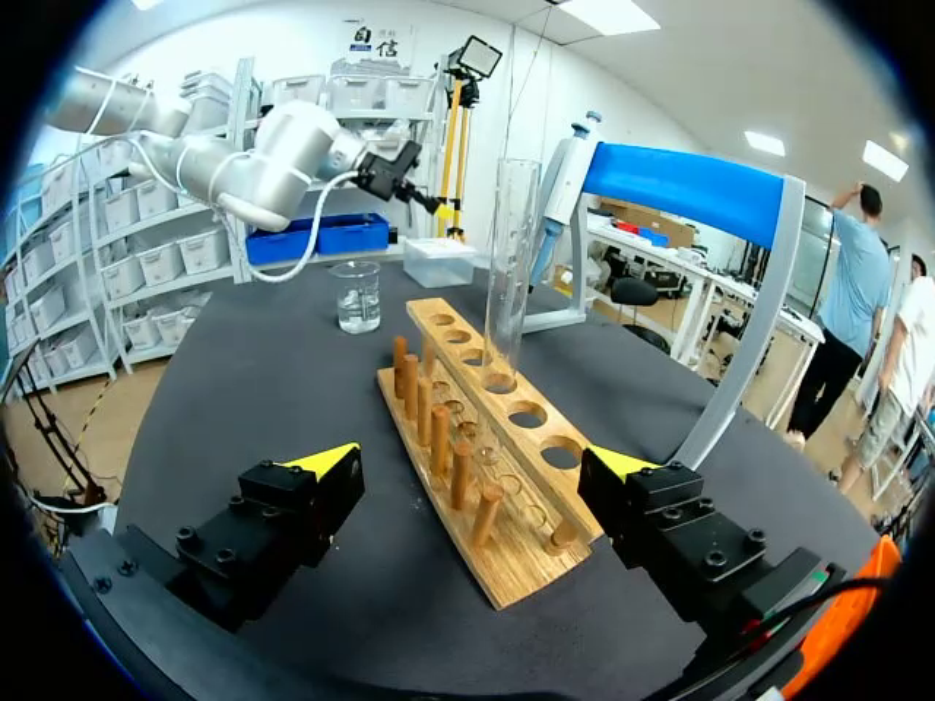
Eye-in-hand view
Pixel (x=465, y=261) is 48 millimeters above the tabletop.
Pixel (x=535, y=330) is 0 millimeters above the tabletop.
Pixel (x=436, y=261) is 53 millimeters above the tabletop.
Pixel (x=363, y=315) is 25 millimeters above the tabletop.
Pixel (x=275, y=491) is 135 millimeters above the tabletop.
